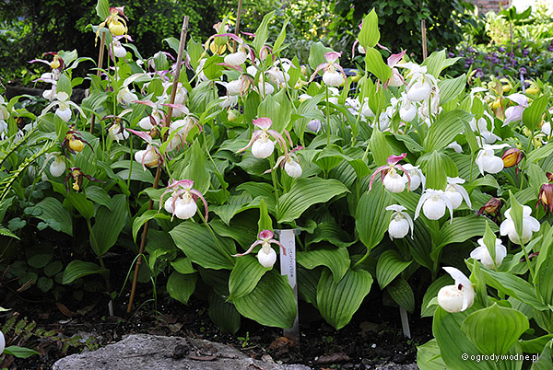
Prompt: Please tell me the depth of the green pleated leaf seen at (307, 196) as seen from the camera. Answer in metres.
Response: 1.57m

Prompt: Please tell me the depth of the surface at (47, 209) as seen from the camera. Answer in metres.
Response: 1.66m

Prompt: Please tell me the depth of the garden stake seen at (158, 170) as seen from the camera. Answer in metres.
Response: 1.62m

